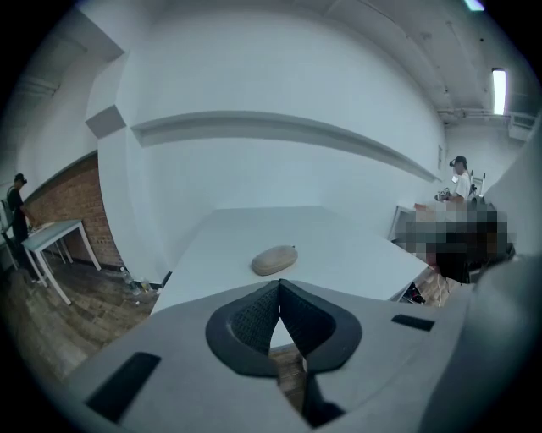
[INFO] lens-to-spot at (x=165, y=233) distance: 39.5 inches
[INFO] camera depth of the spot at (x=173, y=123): 28.1 inches
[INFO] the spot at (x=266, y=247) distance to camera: 21.2 inches
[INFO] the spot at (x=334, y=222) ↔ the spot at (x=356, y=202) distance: 32.3 inches
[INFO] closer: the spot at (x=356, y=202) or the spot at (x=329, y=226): the spot at (x=329, y=226)
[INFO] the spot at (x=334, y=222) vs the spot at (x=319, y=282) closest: the spot at (x=319, y=282)
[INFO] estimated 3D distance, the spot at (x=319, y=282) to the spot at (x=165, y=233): 53.1 inches
